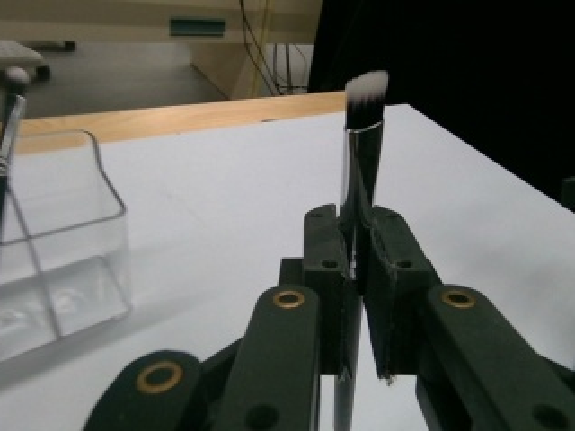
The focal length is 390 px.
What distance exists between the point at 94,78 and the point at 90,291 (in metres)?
1.830

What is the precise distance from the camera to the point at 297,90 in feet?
6.850

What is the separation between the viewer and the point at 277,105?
1.916 ft

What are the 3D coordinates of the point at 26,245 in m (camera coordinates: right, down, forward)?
(-0.117, 0.013, 0.181)

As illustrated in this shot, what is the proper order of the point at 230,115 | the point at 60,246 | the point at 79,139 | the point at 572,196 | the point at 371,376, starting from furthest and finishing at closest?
1. the point at 230,115
2. the point at 572,196
3. the point at 371,376
4. the point at 79,139
5. the point at 60,246

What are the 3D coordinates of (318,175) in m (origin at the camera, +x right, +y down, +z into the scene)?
(0.035, -0.044, 0.426)

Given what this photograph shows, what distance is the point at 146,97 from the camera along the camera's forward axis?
1.733 metres

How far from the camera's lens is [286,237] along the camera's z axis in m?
0.340

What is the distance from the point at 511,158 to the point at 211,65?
148.0 cm

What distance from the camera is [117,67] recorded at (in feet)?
6.238

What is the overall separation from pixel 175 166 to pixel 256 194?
0.084 m

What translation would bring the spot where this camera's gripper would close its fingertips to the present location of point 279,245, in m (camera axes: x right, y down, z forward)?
(-0.023, 0.018, 0.219)

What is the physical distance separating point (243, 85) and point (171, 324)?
168.5cm

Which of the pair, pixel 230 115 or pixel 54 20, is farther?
pixel 54 20

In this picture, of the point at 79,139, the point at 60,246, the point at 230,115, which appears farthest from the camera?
the point at 230,115

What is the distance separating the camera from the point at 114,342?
24.0cm

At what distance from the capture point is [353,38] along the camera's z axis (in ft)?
4.656

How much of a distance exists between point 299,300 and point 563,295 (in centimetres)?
38.6

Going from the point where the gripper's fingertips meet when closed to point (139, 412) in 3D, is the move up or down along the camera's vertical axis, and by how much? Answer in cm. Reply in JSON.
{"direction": "down", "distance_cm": 1.7}

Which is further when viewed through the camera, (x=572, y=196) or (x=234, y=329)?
(x=572, y=196)

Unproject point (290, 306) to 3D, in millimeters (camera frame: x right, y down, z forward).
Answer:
(1, 16, 70)

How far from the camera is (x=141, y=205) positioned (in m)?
0.334

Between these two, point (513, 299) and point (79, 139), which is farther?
point (513, 299)

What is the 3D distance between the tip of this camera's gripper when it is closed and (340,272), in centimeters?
3.5

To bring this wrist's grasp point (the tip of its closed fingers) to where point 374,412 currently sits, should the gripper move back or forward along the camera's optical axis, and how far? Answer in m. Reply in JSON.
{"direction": "forward", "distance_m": 0.124}

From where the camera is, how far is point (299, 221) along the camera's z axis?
0.360 m
